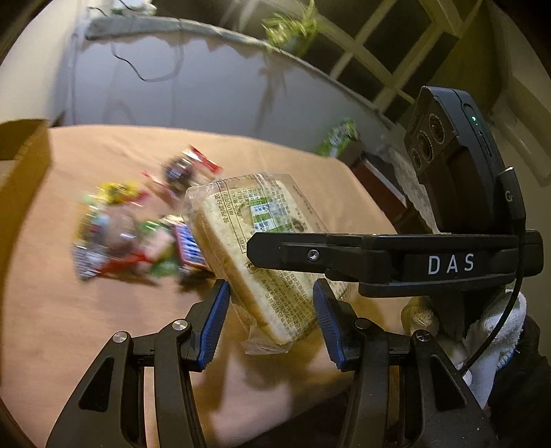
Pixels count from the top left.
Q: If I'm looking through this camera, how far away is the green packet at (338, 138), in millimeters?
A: The green packet at (338, 138) sits about 871 mm away.
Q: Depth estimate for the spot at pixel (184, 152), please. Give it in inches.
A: I'd say 10.3 in.
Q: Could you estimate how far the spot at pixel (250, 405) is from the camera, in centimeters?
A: Its depth is about 11.9 cm.
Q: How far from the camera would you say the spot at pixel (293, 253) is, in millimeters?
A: Roughly 87 mm.
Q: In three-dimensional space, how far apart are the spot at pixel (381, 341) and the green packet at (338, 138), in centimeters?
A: 96.3 cm or so.
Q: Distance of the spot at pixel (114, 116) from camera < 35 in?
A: Yes.
